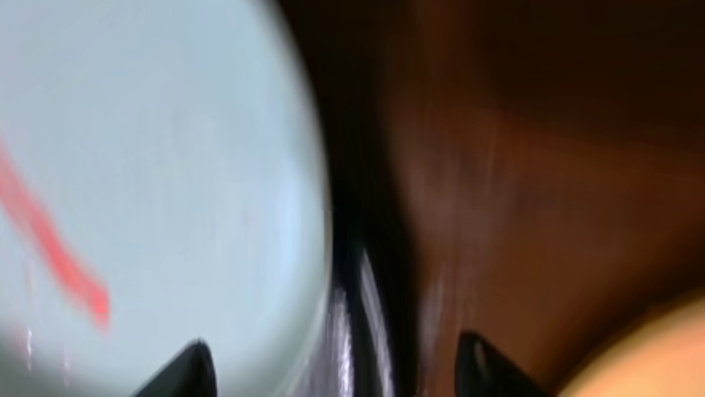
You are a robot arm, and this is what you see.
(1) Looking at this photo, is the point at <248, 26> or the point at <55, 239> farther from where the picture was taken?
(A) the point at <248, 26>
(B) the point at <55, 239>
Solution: (B)
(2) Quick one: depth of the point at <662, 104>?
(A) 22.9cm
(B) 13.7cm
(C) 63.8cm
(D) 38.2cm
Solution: (B)
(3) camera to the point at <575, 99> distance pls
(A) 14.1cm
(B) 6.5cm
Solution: (A)
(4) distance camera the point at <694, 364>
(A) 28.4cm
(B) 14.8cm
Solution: (B)
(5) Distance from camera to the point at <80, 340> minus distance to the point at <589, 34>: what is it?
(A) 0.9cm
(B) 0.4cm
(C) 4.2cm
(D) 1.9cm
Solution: (C)
